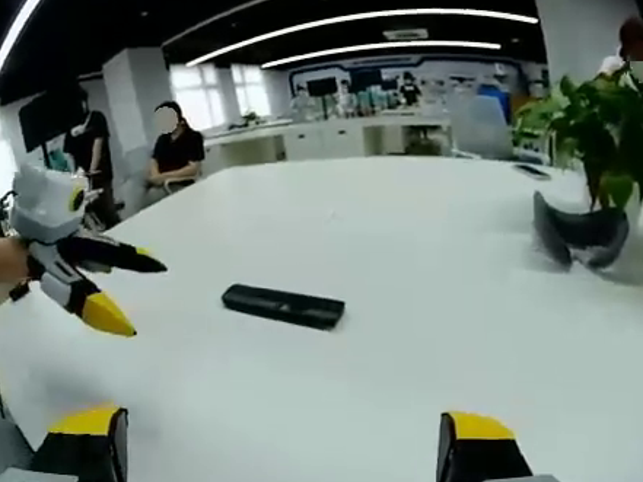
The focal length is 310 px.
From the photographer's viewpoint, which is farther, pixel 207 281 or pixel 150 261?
pixel 207 281

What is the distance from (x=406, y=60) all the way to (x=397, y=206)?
16.131 ft

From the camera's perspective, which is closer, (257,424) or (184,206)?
(257,424)

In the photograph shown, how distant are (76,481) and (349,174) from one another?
2.930 feet

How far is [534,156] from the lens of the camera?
140.2cm

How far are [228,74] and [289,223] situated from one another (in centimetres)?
487.9

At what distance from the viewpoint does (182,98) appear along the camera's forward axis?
3.732m

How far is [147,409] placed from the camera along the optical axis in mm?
220

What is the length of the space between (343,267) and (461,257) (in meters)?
0.171

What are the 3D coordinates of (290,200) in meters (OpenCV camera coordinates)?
(-0.071, -0.096, 0.718)

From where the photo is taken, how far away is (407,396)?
22.2cm

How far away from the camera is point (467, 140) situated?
4.972 feet

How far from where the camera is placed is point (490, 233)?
0.458 m

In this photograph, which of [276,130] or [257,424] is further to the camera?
[276,130]

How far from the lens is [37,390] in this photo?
0.715 ft

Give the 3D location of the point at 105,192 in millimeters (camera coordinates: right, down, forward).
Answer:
(-1527, -379, 1796)

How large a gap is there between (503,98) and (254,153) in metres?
2.644

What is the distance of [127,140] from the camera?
287.6 cm

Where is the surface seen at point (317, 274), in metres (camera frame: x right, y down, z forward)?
(-0.006, 0.045, 0.411)

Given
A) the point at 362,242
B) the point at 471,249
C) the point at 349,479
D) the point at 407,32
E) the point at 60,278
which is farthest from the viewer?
the point at 407,32

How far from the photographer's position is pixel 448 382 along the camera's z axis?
0.749 feet

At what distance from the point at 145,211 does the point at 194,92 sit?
393.1 centimetres

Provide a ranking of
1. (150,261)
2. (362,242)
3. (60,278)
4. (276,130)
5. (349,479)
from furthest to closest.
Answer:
(276,130) > (362,242) > (150,261) > (60,278) > (349,479)
